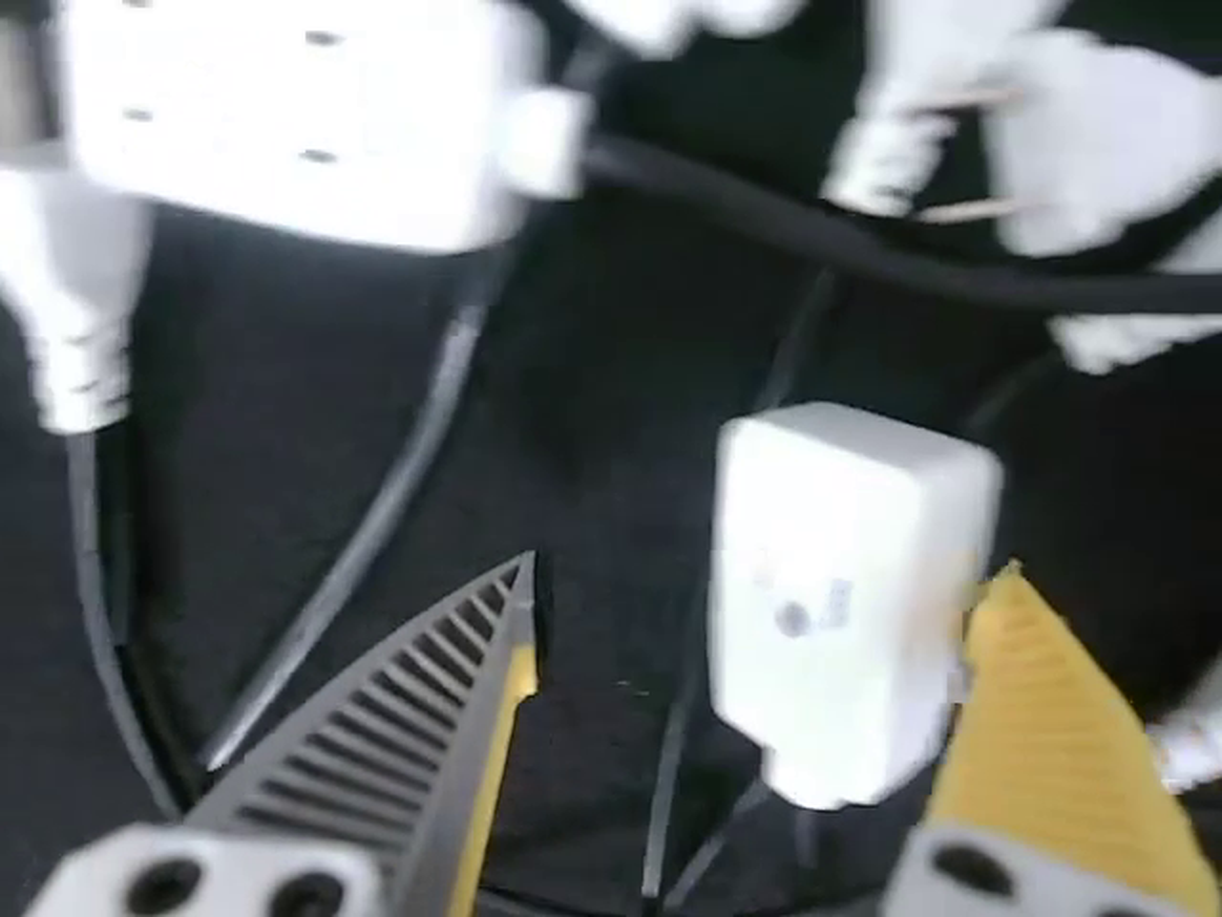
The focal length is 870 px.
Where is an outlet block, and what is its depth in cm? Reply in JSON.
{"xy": [287, 115], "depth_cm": 9.9}
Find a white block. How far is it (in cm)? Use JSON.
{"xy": [852, 593], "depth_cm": 11.0}
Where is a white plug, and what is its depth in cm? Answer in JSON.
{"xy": [77, 287], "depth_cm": 11.3}
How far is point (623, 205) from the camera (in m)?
0.117
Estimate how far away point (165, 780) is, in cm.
15.6
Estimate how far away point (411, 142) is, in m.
0.099
